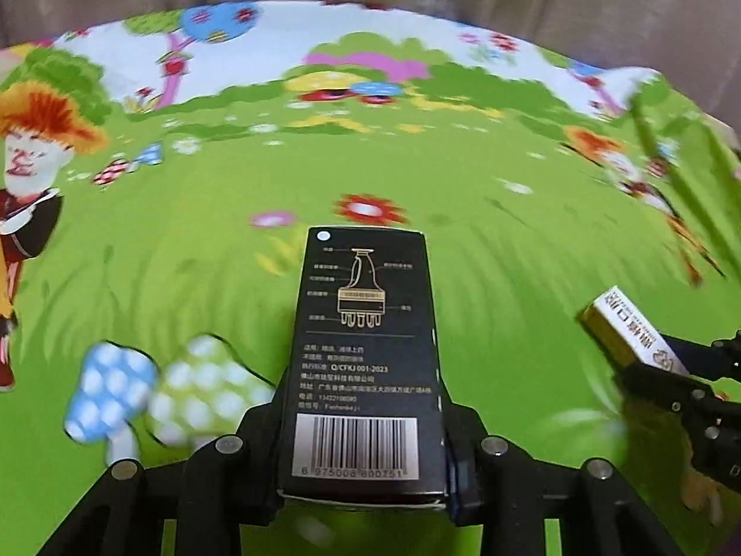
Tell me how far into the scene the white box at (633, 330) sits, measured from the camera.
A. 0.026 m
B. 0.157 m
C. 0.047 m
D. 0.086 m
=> B
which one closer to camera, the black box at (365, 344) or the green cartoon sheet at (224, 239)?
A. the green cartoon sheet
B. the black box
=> B
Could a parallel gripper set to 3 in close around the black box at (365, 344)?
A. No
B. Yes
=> B
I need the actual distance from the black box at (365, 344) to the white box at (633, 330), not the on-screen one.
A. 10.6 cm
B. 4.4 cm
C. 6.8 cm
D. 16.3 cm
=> D
